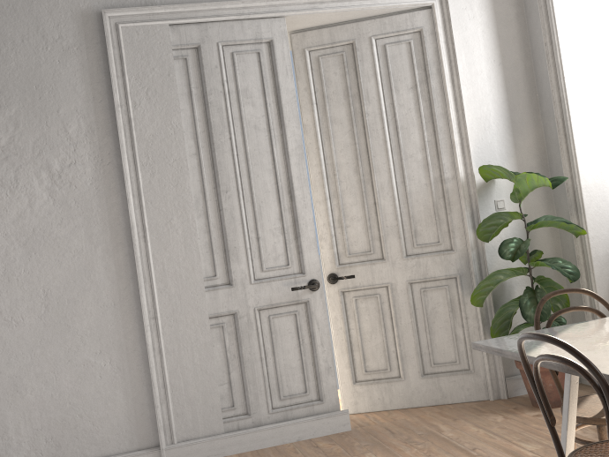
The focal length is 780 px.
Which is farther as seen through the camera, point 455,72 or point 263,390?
point 455,72

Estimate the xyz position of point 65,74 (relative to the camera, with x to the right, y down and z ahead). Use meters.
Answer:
(-1.51, -0.97, 4.93)

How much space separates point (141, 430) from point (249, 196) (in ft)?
5.37

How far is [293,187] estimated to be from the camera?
5.25m

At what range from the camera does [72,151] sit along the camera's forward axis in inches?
194

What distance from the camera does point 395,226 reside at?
5.59m

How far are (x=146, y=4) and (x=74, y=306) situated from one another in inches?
78.2

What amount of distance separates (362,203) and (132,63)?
1.87m

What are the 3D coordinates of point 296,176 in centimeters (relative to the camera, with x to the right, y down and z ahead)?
(-6, -35, 526)

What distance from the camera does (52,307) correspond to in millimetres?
4867

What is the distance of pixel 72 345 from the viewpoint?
4883 mm

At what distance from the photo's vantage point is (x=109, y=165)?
16.3 feet

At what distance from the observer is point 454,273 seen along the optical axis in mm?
5527

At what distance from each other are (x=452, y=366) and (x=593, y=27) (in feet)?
8.41

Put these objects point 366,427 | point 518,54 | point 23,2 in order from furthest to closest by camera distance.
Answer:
point 518,54
point 366,427
point 23,2

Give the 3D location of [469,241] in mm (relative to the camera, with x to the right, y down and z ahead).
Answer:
(1162, 89, 5487)

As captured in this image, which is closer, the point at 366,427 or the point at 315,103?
the point at 366,427

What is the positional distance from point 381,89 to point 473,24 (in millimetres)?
808

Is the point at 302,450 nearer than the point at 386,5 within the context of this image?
Yes

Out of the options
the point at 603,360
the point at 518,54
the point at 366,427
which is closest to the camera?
the point at 603,360

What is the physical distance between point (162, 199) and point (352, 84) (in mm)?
1644

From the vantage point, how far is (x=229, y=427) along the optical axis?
5.10m

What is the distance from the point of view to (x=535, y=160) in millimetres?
5643
